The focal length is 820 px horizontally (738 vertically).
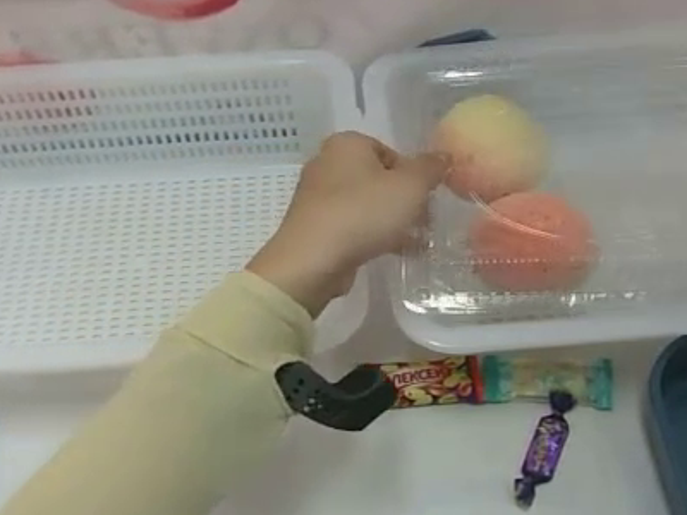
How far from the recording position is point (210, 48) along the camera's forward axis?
60.8cm

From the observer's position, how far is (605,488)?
1.701 feet

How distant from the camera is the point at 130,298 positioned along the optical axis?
0.626m

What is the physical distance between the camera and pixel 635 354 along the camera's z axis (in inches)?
22.05

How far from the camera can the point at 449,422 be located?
0.544 m

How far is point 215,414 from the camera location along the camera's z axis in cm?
36.1

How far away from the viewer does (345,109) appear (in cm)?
58.0

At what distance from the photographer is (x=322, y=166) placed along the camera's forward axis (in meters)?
0.429

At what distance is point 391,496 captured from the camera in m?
0.524
